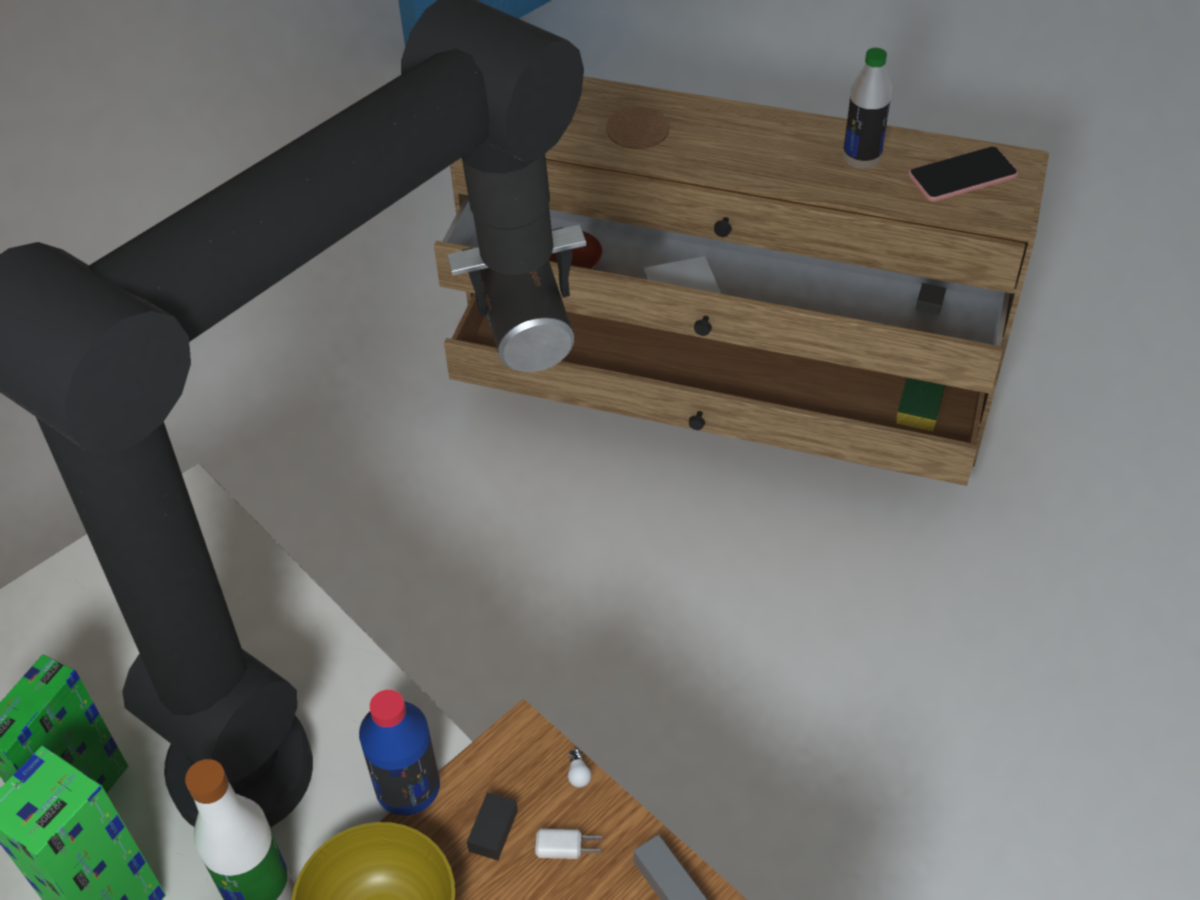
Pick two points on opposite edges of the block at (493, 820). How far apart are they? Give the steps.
Actual size ≈ 5.5 cm
Opposite edges: (481, 854), (503, 797)
Size in pixels = sqrt((503 - 481)^2 + (854 - 797)^2) = 61 px
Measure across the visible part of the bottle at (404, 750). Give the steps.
Actual size ≈ 5.8 cm
Opposite edges: (366, 761), (431, 743)
Size in pixels = sqrt((431 - 366)^2 + (761 - 743)^2) = 67 px
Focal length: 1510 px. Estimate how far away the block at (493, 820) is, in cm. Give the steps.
Distance = focal length * actual size / size in pixels = 1510 * 5.5 / 61 = 136.1 cm
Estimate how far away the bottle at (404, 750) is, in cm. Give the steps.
Distance = focal length * actual size / size in pixels = 1510 * 5.8 / 67 = 130.7 cm
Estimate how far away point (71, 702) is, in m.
1.325
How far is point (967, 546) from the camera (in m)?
2.470
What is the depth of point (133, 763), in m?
1.451
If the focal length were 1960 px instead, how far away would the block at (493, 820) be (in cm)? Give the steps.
Distance = focal length * actual size / size in pixels = 1960 * 5.5 / 61 = 176.7 cm
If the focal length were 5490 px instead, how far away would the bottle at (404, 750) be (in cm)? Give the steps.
Distance = focal length * actual size / size in pixels = 5490 * 5.8 / 67 = 475.3 cm
